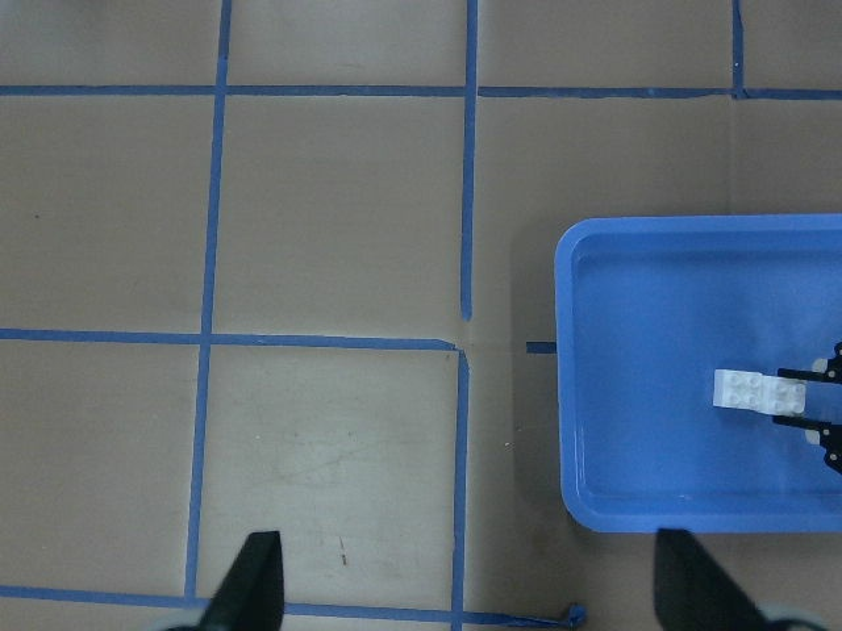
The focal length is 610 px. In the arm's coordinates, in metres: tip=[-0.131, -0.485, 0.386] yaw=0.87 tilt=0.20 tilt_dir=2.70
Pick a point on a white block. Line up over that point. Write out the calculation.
White block: at (741, 391)
Going straight down, the gripper lands at: (461, 417)
Error right in the image ~ 0.238 m
Error up in the image ~ 0.022 m
Image right, in the arm's axes = (cos(yaw), sin(yaw)) = (cos(0.87), sin(0.87)) = (0.645, 0.764)
Image up, in the arm's axes = (-sin(yaw), cos(yaw)) = (-0.764, 0.645)
Move = error right * image right + error up * image up = 0.238 * (0.645, 0.764) + 0.022 * (-0.764, 0.645) = (0.137, 0.196) m
New position = tip + move = (-0.131, -0.485) + (0.137, 0.196) = (0.006, -0.289) m
Length of the move = sqrt(0.137**2 + 0.196**2) = 0.239 m
Lined up before the move (within 0.02 m)? 0.239 >= 0.02, so no
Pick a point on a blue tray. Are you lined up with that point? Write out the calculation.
Blue tray: at (667, 301)
Going straight down, the gripper lands at: (461, 417)
Error right in the image ~ 0.185 m
Error up in the image ~ 0.102 m
Image right, in the arm's axes = (cos(yaw), sin(yaw)) = (cos(0.87), sin(0.87)) = (0.645, 0.764)
Image up, in the arm's axes = (-sin(yaw), cos(yaw)) = (-0.764, 0.645)
Move = error right * image right + error up * image up = 0.185 * (0.645, 0.764) + 0.102 * (-0.764, 0.645) = (0.041, 0.207) m
New position = tip + move = (-0.131, -0.485) + (0.041, 0.207) = (-0.090, -0.278) m
Length of the move = sqrt(0.041**2 + 0.207**2) = 0.211 m
Lined up (within 0.02 m)? 0.211 >= 0.02, so no
